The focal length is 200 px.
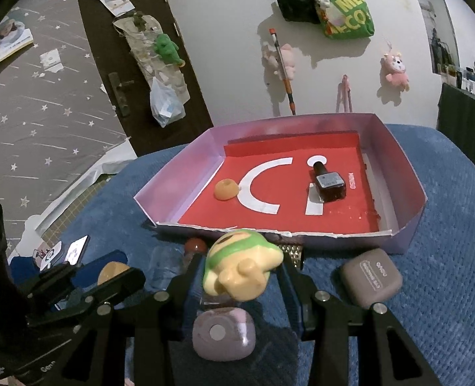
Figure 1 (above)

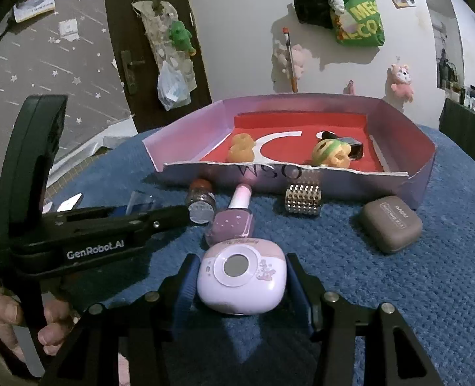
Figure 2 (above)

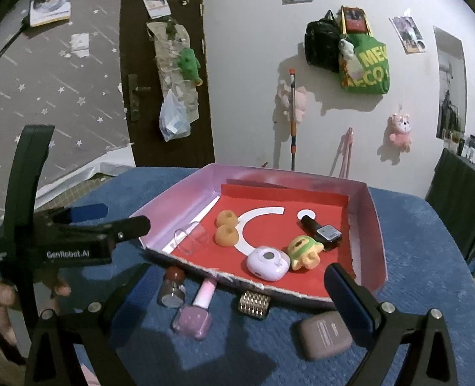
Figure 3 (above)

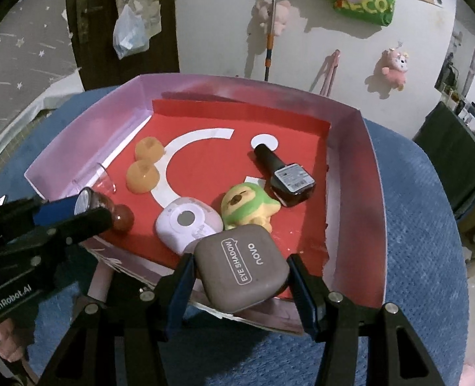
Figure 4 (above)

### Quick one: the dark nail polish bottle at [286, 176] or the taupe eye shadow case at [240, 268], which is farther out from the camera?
The dark nail polish bottle

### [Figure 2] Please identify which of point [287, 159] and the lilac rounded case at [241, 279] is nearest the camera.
The lilac rounded case at [241, 279]

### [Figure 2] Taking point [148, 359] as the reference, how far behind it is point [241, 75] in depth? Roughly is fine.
Roughly 1.28 m

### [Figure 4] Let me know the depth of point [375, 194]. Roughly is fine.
Roughly 0.12 m

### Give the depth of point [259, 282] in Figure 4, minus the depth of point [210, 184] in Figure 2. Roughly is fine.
-0.13 m

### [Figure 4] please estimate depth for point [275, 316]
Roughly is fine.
Roughly 0.12 m

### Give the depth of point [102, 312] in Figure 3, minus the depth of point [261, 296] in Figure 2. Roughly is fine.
-0.03 m

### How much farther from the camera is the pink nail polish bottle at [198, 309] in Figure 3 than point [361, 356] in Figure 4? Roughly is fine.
0.08 m

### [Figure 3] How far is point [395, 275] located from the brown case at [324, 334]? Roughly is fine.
Roughly 0.15 m

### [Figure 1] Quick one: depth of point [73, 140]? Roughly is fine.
Roughly 0.59 m

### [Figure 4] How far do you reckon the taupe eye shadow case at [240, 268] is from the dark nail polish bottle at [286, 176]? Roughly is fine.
Roughly 0.11 m

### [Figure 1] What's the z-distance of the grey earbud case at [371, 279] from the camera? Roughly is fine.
Roughly 0.12 m

